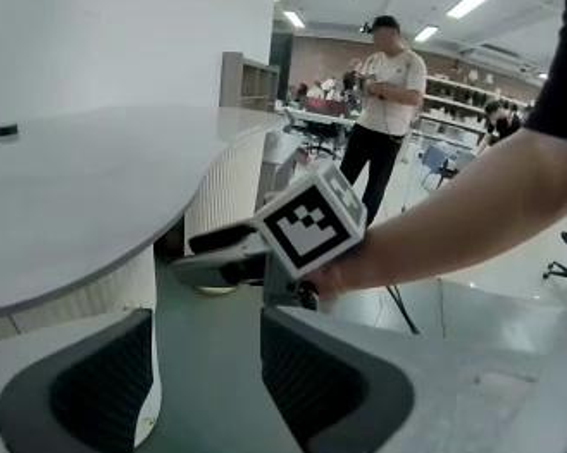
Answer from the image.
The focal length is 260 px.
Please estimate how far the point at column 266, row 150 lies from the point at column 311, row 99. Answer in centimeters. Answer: 315.4 cm
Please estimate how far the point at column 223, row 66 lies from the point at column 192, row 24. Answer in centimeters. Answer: 42.2 cm
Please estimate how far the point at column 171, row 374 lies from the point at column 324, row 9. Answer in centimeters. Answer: 658.2 cm
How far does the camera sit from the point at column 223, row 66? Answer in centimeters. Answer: 138.9 cm
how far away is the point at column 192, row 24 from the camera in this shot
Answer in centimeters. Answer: 97.2 cm
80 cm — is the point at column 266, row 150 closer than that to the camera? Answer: nope
